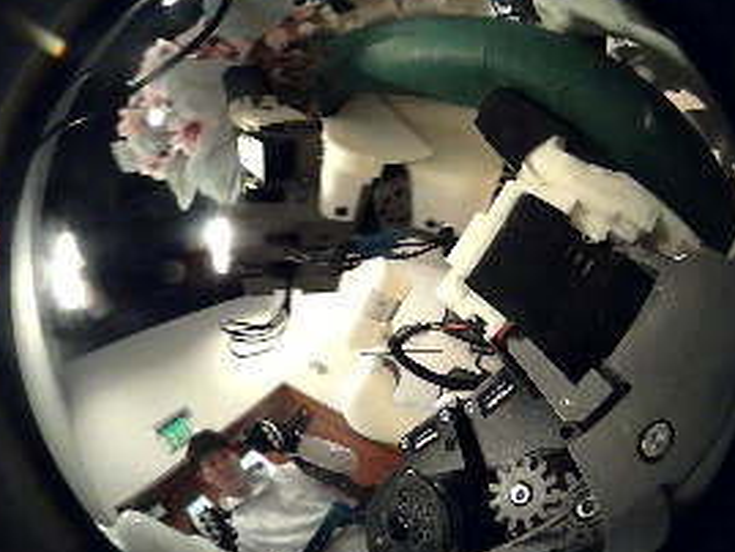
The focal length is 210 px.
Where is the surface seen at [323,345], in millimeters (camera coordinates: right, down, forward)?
(-431, 670, 1923)

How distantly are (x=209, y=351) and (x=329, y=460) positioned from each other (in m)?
1.74

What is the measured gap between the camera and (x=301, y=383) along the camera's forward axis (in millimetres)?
1512

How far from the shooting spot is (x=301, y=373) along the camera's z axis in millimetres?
1605

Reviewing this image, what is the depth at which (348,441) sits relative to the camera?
1.17 meters

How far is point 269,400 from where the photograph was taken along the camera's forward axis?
1304mm

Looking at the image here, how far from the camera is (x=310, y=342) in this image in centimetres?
192.4

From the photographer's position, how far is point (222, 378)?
1360mm

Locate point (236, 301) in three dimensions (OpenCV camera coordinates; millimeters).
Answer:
(-1618, 306, 2301)

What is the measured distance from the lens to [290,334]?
198.2cm

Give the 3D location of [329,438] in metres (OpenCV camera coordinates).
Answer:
(-0.285, 1.102, 1.162)

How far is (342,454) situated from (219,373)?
4.836ft

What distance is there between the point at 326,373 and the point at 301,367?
220 mm

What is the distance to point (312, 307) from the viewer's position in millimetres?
2270

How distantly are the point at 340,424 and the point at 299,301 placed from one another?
56.45 inches

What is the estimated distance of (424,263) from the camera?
2.62m

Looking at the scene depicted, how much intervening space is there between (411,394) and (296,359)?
3.387ft
